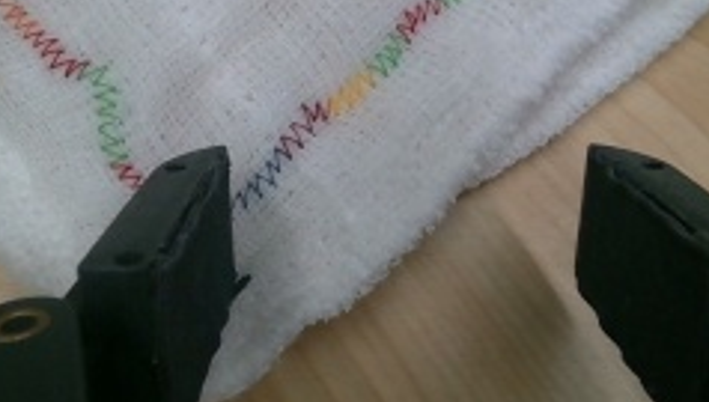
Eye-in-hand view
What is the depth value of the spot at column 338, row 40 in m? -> 0.122 metres.
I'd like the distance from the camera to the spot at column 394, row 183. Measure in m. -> 0.116 metres.
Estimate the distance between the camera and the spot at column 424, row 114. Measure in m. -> 0.121 metres.
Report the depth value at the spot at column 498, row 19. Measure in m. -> 0.130 metres.
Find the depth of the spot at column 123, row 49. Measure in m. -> 0.104 metres.
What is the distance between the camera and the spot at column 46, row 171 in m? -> 0.097 metres.
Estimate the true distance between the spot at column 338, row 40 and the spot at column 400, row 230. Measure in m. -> 0.039 metres.
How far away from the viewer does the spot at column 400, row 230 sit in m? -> 0.113 metres.
